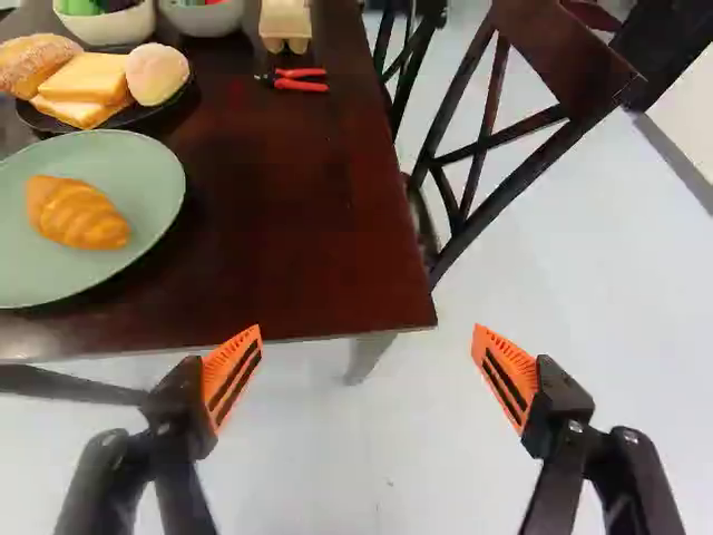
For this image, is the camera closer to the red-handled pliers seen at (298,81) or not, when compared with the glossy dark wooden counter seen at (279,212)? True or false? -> false
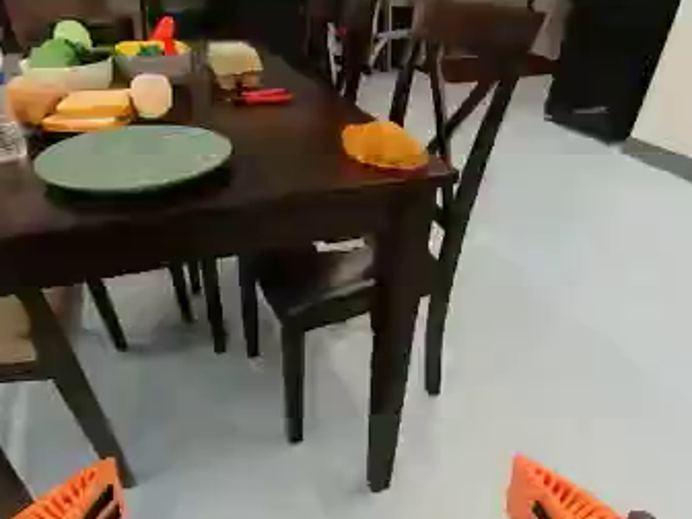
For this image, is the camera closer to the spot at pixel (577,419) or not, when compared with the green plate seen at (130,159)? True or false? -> false
